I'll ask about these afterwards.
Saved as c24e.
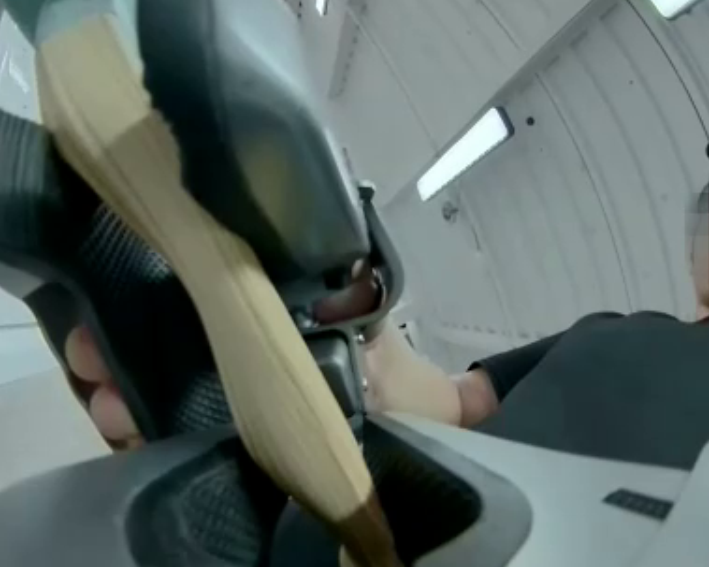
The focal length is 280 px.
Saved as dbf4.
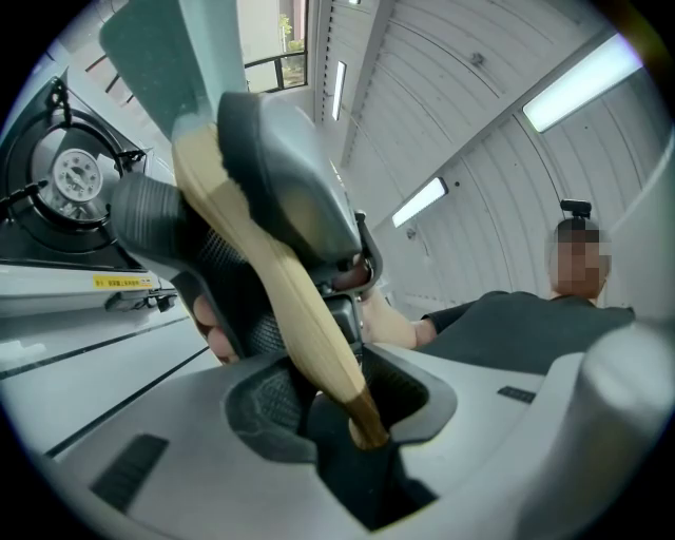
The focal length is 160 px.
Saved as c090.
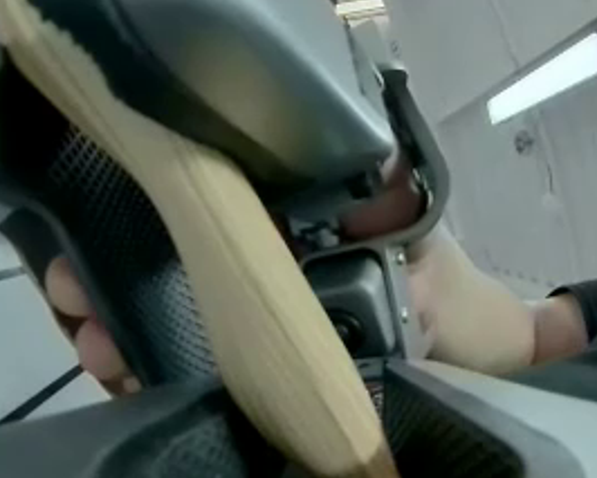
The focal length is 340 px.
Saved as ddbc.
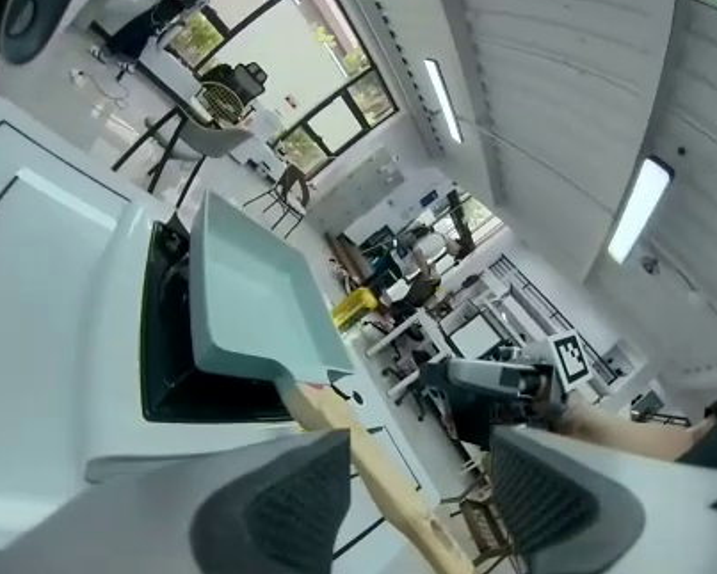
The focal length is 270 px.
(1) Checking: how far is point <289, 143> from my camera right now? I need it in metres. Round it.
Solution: about 4.3m
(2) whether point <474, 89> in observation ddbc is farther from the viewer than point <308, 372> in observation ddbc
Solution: yes
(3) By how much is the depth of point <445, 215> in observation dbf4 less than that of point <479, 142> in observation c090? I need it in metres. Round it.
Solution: 1.1m
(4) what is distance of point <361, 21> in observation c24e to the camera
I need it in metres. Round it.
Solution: about 2.4m
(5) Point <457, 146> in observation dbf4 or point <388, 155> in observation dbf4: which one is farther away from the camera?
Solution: point <388, 155> in observation dbf4
